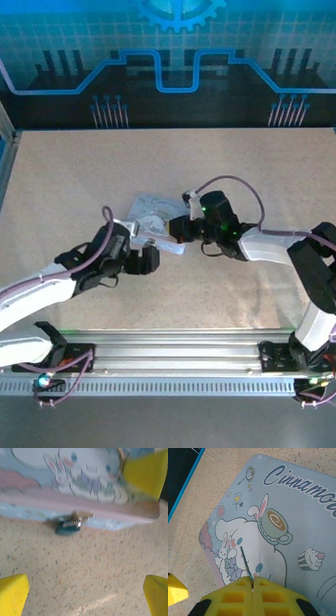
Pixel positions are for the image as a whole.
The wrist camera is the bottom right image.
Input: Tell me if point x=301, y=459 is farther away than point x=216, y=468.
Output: no
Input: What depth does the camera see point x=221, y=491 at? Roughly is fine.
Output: It's roughly 0.34m from the lens.
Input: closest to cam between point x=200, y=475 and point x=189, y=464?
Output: I'd say point x=200, y=475.
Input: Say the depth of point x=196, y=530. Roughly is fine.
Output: Around 0.35m.
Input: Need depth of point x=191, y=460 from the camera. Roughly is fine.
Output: Estimated at 0.58m.
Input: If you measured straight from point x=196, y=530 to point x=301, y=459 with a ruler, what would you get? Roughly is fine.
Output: approx 0.28m
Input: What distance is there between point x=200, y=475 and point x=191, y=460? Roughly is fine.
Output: Approximately 0.18m.
